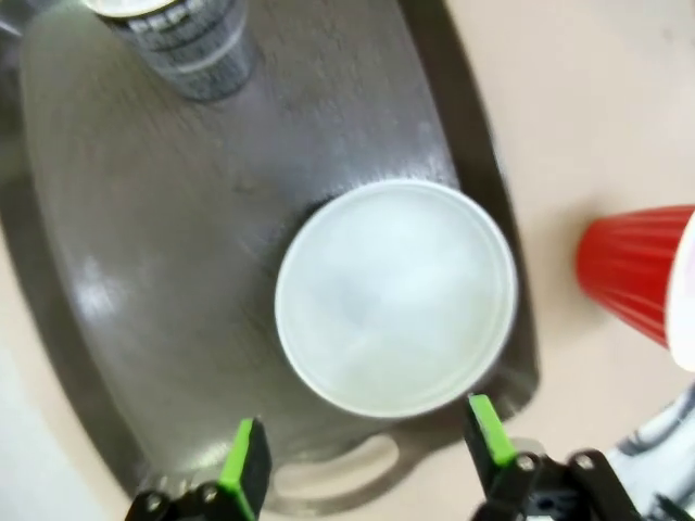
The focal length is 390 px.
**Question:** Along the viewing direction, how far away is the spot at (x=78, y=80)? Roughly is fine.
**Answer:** The spot at (x=78, y=80) lies at roughly 18 centimeters from the camera.

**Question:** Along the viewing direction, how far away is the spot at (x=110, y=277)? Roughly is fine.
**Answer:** The spot at (x=110, y=277) lies at roughly 21 centimeters from the camera.

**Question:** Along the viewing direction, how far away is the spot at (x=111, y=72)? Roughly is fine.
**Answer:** The spot at (x=111, y=72) lies at roughly 19 centimeters from the camera.

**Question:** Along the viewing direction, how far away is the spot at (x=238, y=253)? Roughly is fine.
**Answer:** The spot at (x=238, y=253) lies at roughly 21 centimeters from the camera.

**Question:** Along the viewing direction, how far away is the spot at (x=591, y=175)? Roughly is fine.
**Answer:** The spot at (x=591, y=175) lies at roughly 24 centimeters from the camera.

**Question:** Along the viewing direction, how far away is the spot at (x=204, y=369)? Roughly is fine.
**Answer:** The spot at (x=204, y=369) lies at roughly 22 centimeters from the camera.

